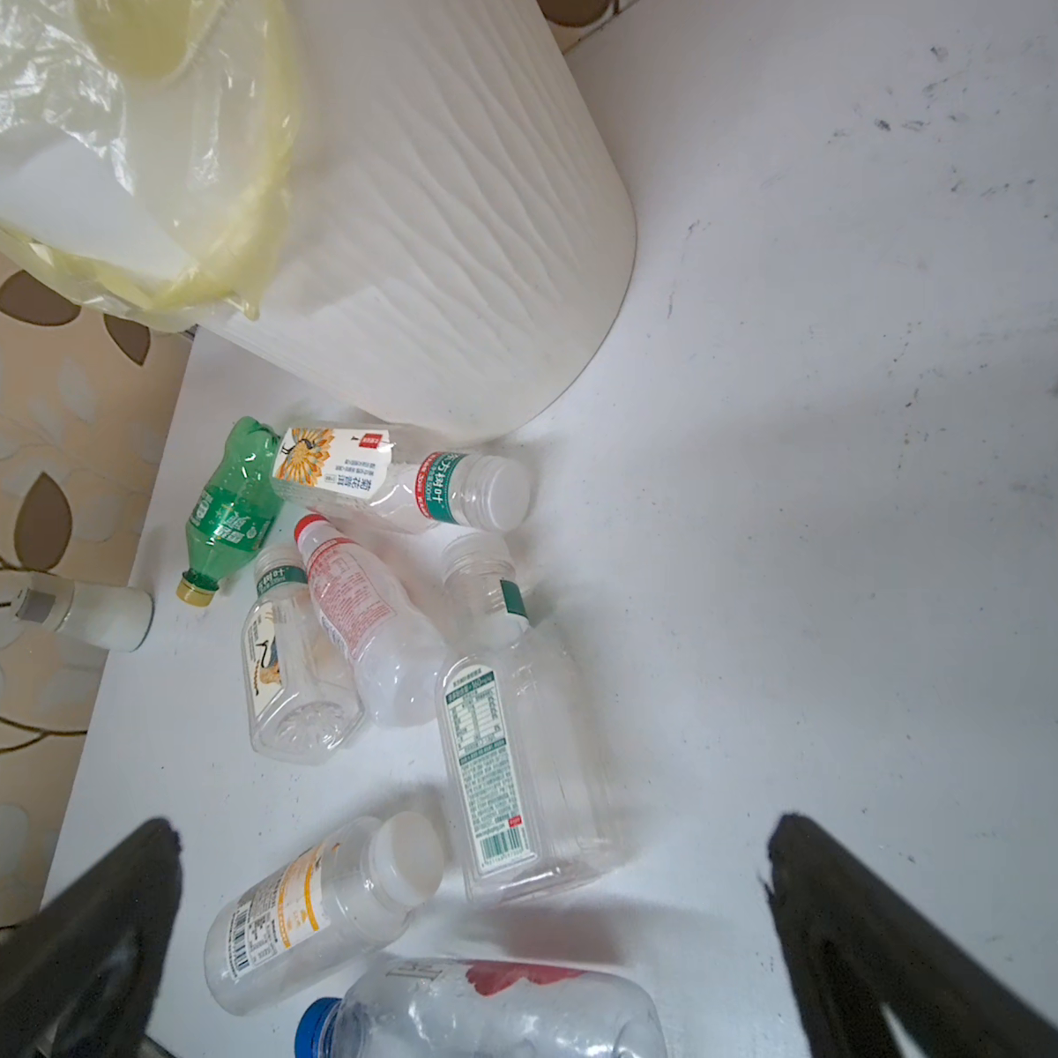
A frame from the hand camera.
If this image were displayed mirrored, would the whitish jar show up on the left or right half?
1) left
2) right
2)
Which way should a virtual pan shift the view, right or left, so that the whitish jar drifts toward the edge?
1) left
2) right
2)
